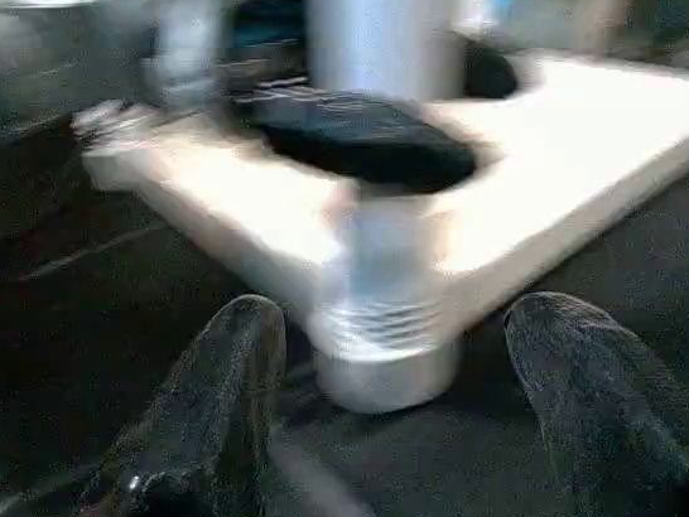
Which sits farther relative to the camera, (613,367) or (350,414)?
(350,414)

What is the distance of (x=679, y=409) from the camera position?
63mm

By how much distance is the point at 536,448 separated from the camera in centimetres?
22.3

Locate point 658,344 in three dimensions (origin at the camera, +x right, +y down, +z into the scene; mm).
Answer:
(172, 48, 266)

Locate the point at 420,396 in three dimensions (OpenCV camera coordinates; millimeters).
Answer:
(38, 69, 247)

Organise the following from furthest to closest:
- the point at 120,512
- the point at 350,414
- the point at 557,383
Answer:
the point at 350,414, the point at 557,383, the point at 120,512

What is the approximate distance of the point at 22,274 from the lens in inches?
14.29

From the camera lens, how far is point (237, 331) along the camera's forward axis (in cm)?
8.6

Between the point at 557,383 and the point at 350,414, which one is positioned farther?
the point at 350,414

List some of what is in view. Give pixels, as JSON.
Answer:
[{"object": "socket", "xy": [381, 332]}]

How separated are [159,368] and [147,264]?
4.36 inches

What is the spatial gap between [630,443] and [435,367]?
0.609 feet

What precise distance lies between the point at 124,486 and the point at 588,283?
310 millimetres

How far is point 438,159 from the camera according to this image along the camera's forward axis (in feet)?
0.527

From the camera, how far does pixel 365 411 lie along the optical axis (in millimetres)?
247

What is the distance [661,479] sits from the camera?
0.060m

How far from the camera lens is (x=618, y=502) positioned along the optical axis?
6.9 cm

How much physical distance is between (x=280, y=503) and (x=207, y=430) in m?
0.164
